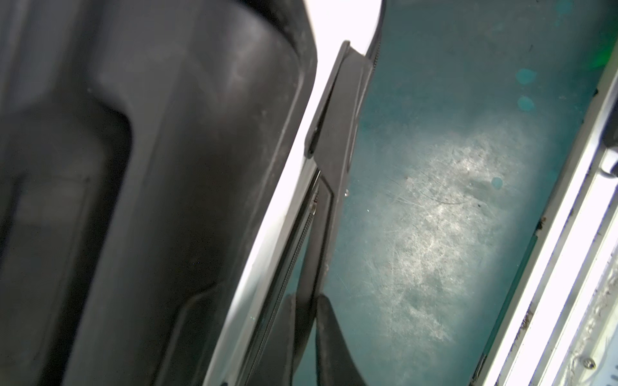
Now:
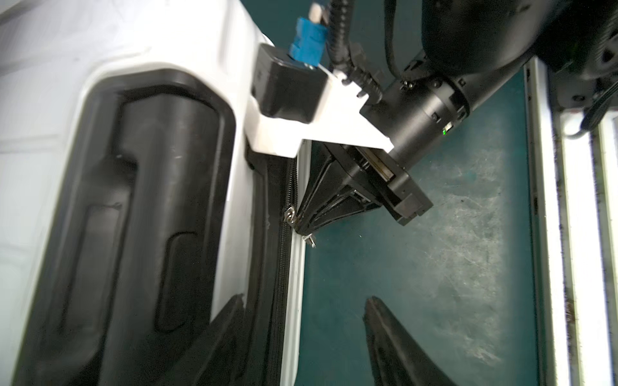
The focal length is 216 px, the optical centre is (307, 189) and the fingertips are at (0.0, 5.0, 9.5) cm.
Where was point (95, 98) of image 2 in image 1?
out of view
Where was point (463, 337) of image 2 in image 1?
[432, 320]
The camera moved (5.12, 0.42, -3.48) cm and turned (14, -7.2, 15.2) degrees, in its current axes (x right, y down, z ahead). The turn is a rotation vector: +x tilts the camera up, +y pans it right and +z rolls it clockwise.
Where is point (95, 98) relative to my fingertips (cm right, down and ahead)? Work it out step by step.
In image 1: out of view, so can't triangulate
Depth by eye ≈ 9.3 cm
Right of the camera ≈ -9.1 cm
Down from the camera ≈ -3.7 cm
Offset = (right, down, depth) - fingertips = (-9.1, -3.7, 9.3) - (0.0, 5.0, 9.5) = (-9.1, -8.7, -0.2) cm
If I closed now, would that point be between the fingertips? no
